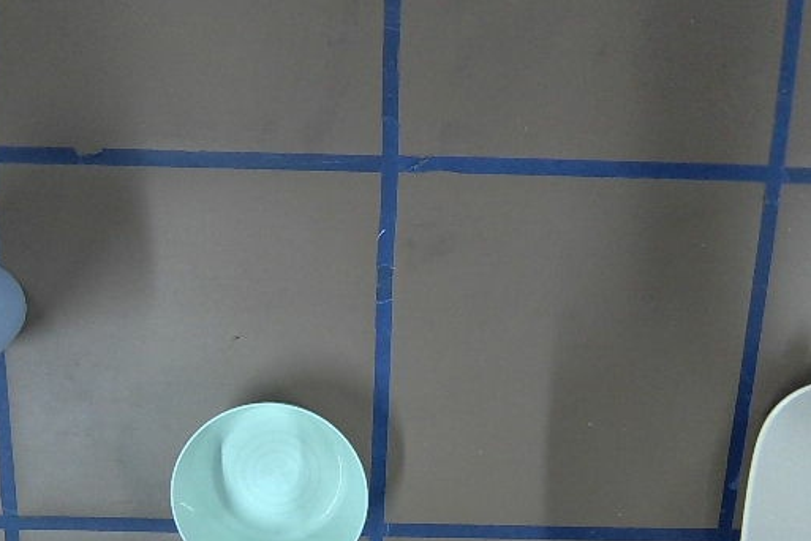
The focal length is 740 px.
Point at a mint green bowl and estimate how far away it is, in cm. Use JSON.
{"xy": [267, 494], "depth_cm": 48.5}
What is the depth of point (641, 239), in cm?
45.4
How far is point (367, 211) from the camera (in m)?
0.45
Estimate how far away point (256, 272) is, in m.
0.46
